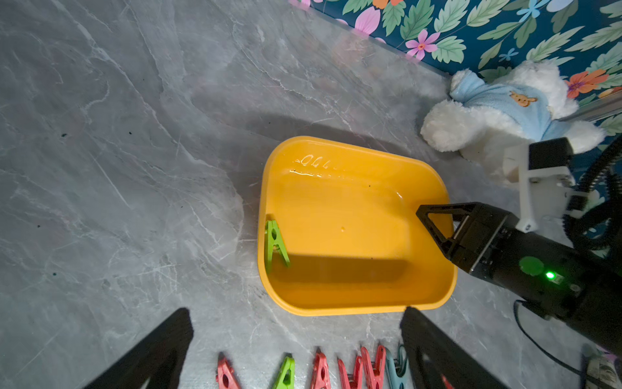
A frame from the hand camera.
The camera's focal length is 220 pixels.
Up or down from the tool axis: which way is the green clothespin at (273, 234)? down
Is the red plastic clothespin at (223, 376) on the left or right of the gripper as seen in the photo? left
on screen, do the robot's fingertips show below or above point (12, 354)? above
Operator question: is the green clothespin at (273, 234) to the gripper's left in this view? yes
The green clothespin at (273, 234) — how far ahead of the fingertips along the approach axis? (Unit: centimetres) 14
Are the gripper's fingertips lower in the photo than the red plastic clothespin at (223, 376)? no
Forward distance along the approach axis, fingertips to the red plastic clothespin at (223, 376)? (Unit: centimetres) 5
